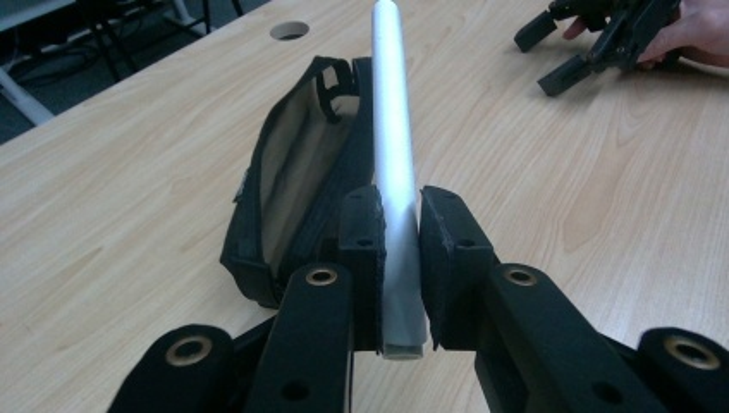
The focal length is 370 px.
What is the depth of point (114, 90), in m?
0.410
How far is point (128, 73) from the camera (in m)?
1.501
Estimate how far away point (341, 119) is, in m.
0.352
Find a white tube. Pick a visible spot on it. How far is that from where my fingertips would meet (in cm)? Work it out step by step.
Where the fingertips would meet: pixel (396, 231), depth ≈ 11.4 cm
White tube: pixel (403, 312), depth ≈ 9.1 cm
Ahead = object depth - fingertip depth = 9.1 - 11.4 = -2.3 cm
Right of the fingertips ≈ 0.0 cm
Down from the fingertips ≈ 1.8 cm
Distance = √(ahead² + right² + down²) = √((-2.3)² + 0.0² + 1.8²) = 2.9 cm
